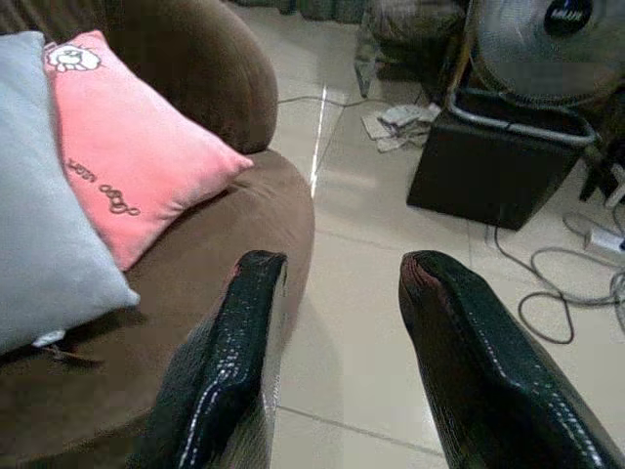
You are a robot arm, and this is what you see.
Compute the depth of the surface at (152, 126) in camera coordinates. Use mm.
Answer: 588 mm.
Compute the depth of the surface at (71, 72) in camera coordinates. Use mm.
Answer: 617 mm.
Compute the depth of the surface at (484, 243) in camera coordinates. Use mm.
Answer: 1224 mm.
